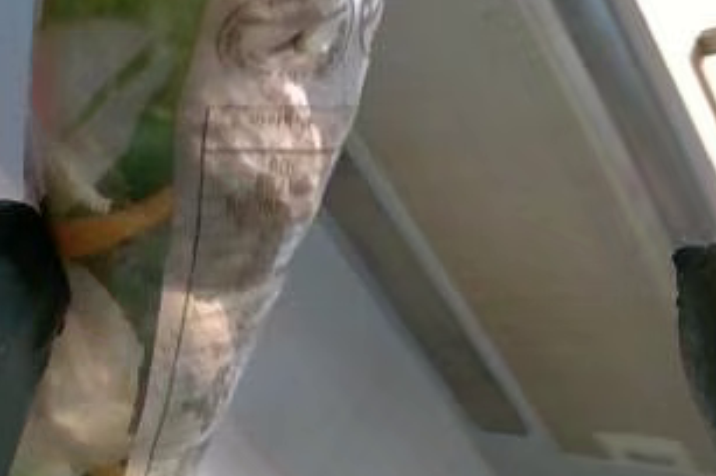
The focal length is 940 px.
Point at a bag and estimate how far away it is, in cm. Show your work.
Location: (213, 136)
Endpoints: (30, 127), (321, 202)
Apparent size = sqrt((321 - 30)^2 + (202 - 127)^2) = 301 px
Physical size ≈ 2.8 cm
Distance from the camera = focal length * physical size / apparent size = 940 * 2.8 / 301 = 8.7 cm
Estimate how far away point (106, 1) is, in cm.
7.5
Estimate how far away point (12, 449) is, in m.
0.084
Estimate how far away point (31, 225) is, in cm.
8.8
